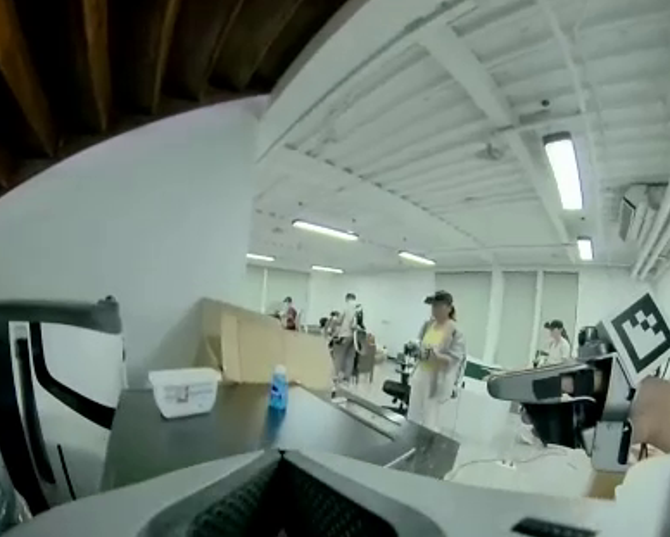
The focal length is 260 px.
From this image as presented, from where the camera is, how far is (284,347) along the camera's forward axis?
3.310 ft

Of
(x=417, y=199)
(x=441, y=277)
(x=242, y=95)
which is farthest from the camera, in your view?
(x=441, y=277)

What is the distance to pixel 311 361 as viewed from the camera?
1.076m

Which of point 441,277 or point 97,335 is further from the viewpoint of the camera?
point 441,277

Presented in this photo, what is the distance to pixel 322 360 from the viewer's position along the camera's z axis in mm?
1130

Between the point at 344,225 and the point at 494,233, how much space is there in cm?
242.3

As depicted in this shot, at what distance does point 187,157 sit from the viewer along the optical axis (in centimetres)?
129.1

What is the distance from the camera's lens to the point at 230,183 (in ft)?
4.906

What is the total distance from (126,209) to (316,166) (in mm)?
1953

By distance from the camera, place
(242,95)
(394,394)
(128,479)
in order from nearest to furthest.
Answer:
(128,479) < (242,95) < (394,394)

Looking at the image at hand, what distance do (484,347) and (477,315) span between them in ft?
2.384

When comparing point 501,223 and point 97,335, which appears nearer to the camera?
point 97,335

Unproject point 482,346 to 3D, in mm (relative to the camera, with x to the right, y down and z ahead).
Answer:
(3317, 1568, 5434)

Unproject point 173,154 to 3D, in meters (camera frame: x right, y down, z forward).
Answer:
(-0.838, -0.668, 1.237)

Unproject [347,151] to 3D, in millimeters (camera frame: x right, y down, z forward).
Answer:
(146, -1109, 2482)

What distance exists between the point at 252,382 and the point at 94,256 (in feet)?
3.385

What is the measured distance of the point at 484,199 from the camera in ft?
10.013

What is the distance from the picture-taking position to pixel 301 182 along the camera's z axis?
3.069 m

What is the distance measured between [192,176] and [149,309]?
78.3 cm

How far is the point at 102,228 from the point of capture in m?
0.989

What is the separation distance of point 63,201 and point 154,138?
576 millimetres

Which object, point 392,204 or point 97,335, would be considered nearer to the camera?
point 97,335

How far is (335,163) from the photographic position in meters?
2.708
